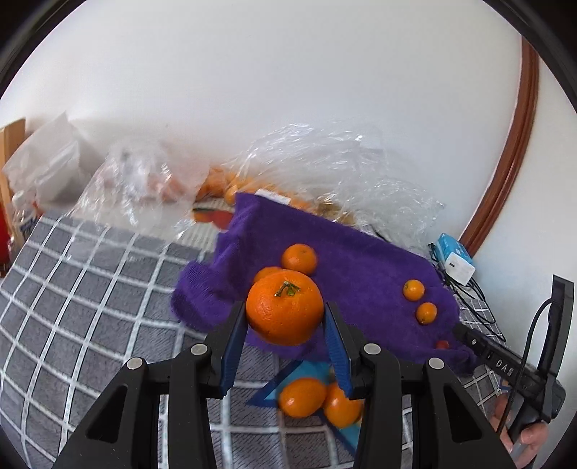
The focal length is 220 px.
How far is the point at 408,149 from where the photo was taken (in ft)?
1.325

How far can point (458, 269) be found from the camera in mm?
407

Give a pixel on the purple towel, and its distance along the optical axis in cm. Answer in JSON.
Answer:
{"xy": [360, 274], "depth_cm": 30.8}

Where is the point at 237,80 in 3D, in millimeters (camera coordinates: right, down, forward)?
(-88, -314, 315)

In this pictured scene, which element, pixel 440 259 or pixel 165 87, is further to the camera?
pixel 440 259

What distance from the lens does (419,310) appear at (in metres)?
0.261

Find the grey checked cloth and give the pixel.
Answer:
(90, 288)

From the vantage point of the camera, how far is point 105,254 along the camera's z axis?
0.600 feet

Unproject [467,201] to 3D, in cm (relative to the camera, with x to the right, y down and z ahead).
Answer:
(54.2, -14.5, 48.4)

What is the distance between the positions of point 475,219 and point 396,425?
0.750m

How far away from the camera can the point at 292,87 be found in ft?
1.086

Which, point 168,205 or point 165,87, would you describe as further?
point 165,87

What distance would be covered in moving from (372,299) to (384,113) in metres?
0.368

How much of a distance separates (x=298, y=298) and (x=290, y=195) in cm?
28.2

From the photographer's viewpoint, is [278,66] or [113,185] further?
[278,66]

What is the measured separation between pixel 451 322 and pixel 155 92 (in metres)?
0.659

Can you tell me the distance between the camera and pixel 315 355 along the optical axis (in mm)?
176

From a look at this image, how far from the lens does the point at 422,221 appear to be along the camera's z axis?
1.352 ft

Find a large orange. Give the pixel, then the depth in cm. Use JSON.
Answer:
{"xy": [284, 311], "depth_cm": 9.9}

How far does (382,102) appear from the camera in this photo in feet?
1.133
